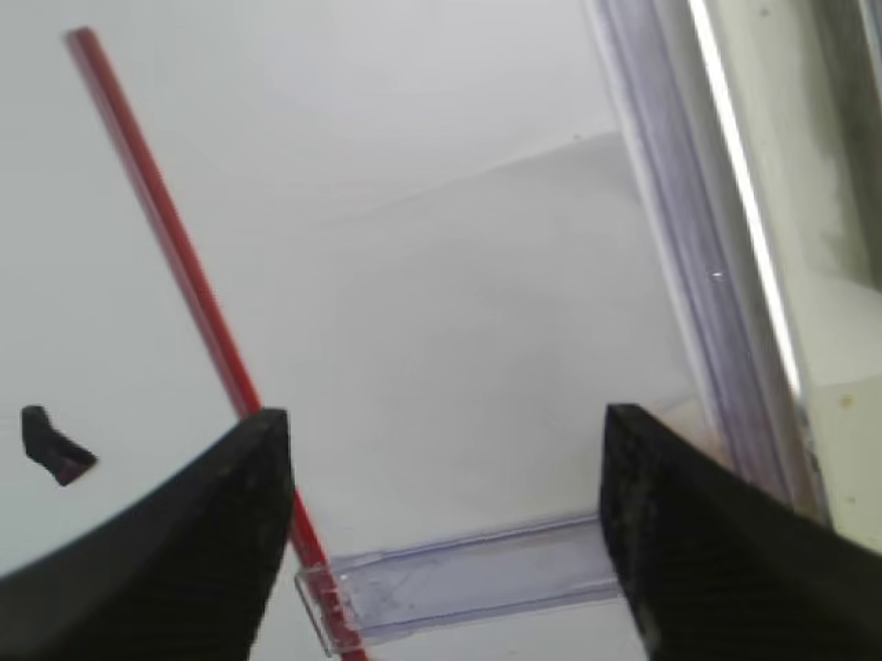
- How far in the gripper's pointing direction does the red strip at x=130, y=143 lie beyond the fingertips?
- 13.6 centimeters
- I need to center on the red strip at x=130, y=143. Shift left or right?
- left
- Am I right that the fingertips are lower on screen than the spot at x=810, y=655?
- no
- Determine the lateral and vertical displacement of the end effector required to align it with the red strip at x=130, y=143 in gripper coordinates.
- 10.7 centimeters left / 3.4 centimeters up
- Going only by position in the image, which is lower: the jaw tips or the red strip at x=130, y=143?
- the jaw tips
